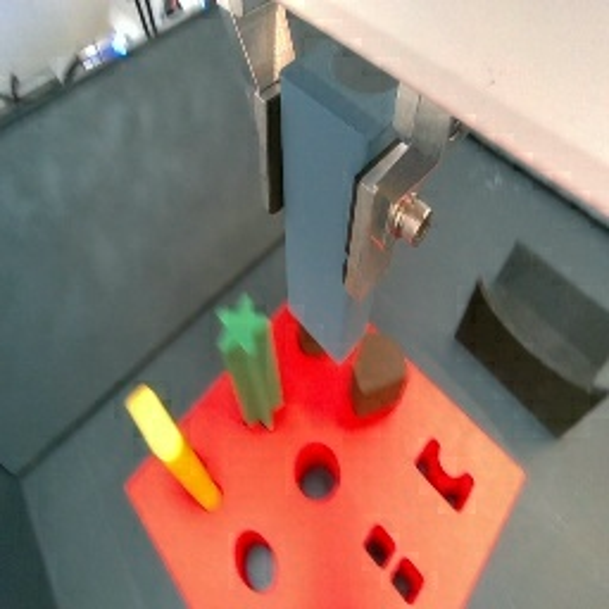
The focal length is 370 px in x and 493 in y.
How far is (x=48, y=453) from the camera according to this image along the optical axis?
37.3 cm

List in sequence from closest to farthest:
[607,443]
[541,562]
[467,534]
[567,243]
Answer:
[467,534] < [541,562] < [607,443] < [567,243]

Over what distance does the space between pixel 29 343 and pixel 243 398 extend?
0.231 metres

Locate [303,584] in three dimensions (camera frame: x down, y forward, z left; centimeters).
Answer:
(15.1, 26.9, -0.4)

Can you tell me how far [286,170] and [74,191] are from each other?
31.2 cm

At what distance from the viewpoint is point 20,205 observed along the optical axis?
1.136 ft

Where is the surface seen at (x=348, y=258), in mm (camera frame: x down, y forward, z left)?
(-14, 144, -20)

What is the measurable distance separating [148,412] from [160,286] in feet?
0.674

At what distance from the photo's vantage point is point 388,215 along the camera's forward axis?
0.120 metres

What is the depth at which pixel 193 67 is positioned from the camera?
0.410m

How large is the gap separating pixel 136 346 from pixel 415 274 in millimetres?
323

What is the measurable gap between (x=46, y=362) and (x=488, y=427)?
0.437 metres

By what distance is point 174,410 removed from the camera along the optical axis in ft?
1.268

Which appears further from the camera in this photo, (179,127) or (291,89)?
(179,127)

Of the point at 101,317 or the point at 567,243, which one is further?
the point at 567,243

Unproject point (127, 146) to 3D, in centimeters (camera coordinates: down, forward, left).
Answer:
(-12.5, 38.5, 17.7)

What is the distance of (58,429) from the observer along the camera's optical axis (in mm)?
374

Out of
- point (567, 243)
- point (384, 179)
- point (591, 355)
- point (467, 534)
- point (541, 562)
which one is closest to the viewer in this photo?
point (384, 179)

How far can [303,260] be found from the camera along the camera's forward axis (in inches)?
6.78

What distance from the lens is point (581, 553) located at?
30.9cm

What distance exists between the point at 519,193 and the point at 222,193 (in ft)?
1.269

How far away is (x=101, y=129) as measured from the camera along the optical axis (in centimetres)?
37.3

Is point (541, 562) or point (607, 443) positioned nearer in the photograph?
point (541, 562)
